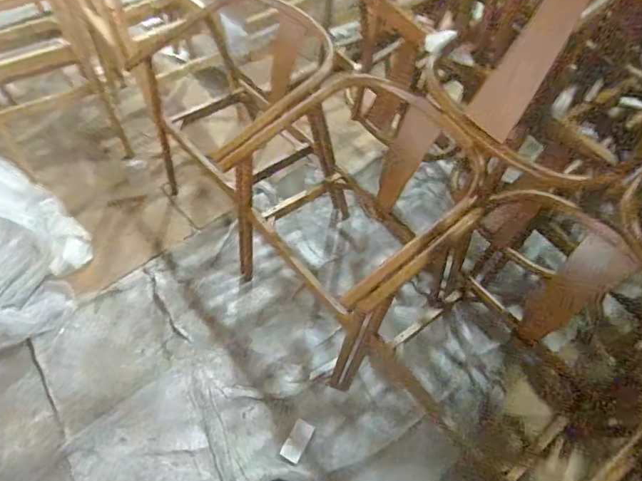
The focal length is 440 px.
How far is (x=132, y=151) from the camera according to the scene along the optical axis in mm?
1986

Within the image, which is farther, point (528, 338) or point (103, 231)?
point (103, 231)

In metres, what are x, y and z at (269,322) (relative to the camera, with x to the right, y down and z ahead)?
(-0.181, 0.291, 1.566)

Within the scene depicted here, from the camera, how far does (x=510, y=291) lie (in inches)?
59.24

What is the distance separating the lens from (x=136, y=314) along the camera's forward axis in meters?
1.554

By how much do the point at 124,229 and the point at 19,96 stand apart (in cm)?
86.8

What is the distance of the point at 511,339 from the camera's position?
1.456 meters

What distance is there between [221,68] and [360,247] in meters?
1.061

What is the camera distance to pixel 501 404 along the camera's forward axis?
1405 mm

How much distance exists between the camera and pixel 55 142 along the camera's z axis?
6.198 feet

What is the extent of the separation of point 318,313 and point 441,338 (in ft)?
1.424

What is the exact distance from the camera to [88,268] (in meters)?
1.764

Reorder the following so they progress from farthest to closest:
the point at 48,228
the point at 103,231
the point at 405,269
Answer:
the point at 103,231, the point at 48,228, the point at 405,269

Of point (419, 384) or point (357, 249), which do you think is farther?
point (357, 249)

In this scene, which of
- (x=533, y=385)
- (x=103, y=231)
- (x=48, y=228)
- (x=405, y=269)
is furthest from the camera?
(x=103, y=231)

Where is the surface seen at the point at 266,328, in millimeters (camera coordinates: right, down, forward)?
(-193, 313, 1558)

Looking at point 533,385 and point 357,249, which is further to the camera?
point 357,249

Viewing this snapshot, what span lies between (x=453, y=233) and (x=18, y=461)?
4.701 feet

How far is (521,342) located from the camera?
4.671 feet

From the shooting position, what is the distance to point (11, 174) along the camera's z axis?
153.2 cm

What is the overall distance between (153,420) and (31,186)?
0.941m

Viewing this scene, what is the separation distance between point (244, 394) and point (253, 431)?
11.7 centimetres

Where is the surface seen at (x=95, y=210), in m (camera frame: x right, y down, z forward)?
(-0.935, -0.124, 1.827)
